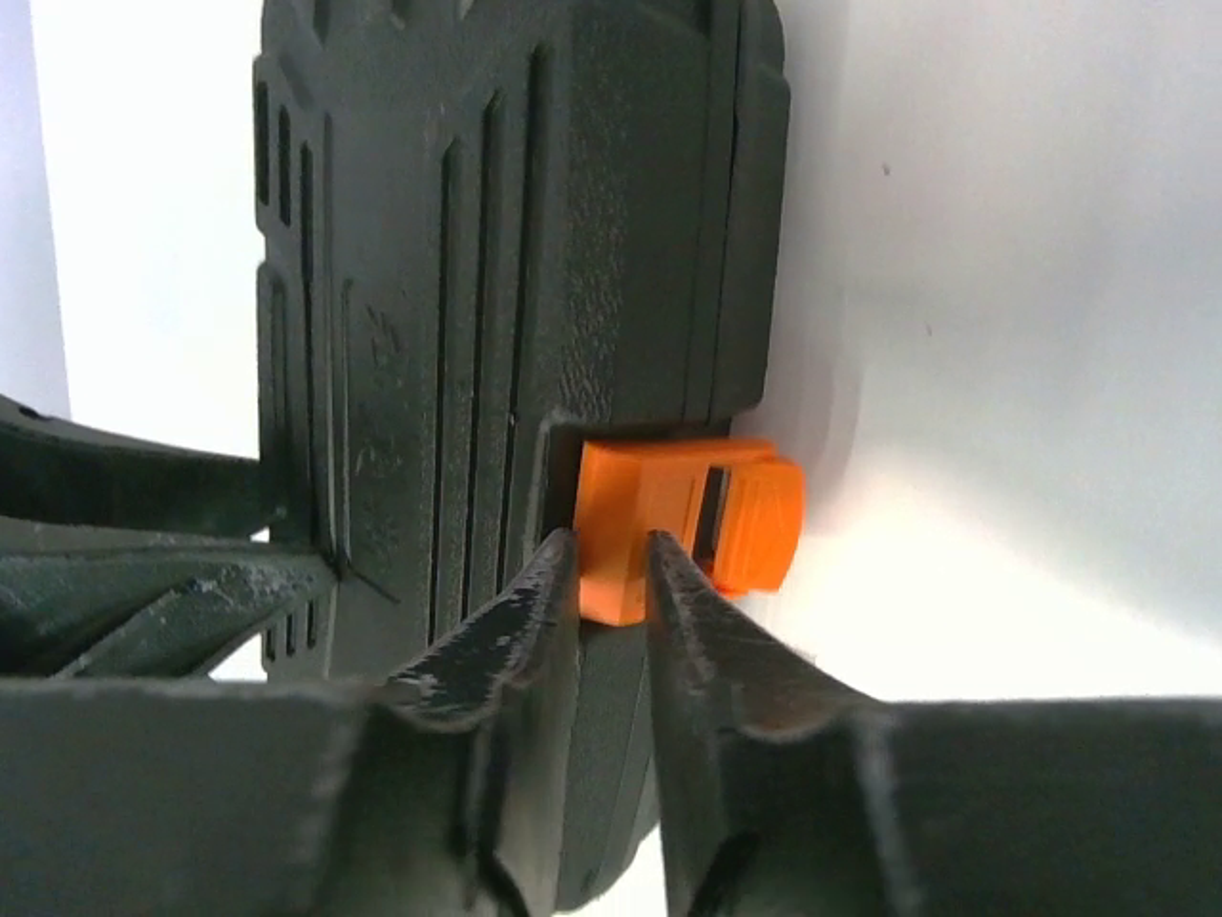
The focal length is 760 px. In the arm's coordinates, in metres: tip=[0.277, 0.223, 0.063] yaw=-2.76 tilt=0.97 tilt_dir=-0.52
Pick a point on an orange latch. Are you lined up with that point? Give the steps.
Orange latch: at (728, 497)
Where the gripper would land if it went straight down: (606, 537)
Gap right in the image ≈ 0.013 m
Gap up in the image ≈ 0.006 m
Image right, in the arm's axes = (cos(yaw), sin(yaw)) = (cos(-2.76), sin(-2.76)) = (-0.928, -0.372)
Image up, in the arm's axes = (-sin(yaw), cos(yaw)) = (0.372, -0.928)
Move = gap right · image right + gap up · image up = 0.013 · (-0.928, -0.372) + 0.006 · (0.372, -0.928) = (-0.010, -0.010) m
New position = tip + move = (0.277, 0.223) + (-0.010, -0.010) = (0.267, 0.213) m
Length of the move = √((-0.010)² + (-0.010)²) = 0.014 m
Lined up (within 0.02 m)? 0.014 < 0.02, so yes
